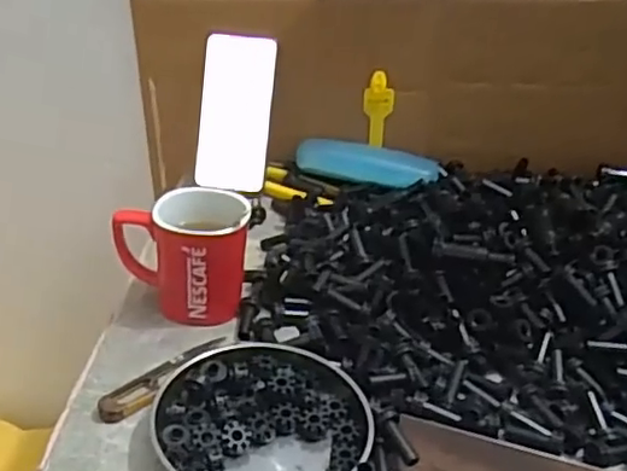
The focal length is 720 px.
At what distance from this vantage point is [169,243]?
1.861 feet

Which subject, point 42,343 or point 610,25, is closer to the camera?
point 610,25

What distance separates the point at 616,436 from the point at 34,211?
837mm

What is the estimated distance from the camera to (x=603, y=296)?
609 millimetres

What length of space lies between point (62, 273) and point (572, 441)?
0.804 meters

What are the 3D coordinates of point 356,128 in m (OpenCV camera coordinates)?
(0.050, -0.125, 0.847)

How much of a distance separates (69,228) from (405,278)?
2.080 ft

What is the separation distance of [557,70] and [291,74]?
0.294 meters

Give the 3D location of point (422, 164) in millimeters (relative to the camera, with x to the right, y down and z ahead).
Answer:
(119, -77, 794)

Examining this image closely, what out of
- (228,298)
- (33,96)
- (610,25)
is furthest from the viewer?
(33,96)

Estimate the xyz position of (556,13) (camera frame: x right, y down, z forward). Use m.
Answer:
(0.254, -0.232, 0.771)

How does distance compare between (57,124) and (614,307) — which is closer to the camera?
(614,307)

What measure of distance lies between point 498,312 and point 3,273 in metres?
0.762

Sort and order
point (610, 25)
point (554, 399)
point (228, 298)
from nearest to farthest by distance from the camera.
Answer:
point (554, 399) → point (228, 298) → point (610, 25)

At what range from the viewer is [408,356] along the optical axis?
1.785 ft

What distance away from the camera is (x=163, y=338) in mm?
571

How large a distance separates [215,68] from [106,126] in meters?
0.332

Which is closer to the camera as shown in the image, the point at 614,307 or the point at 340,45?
the point at 614,307

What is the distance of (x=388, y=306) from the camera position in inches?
23.43

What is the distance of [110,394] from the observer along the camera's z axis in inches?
19.77

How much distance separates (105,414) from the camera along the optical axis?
1.605 feet

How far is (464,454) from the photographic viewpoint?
47.4cm

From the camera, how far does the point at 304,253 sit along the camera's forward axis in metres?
0.647
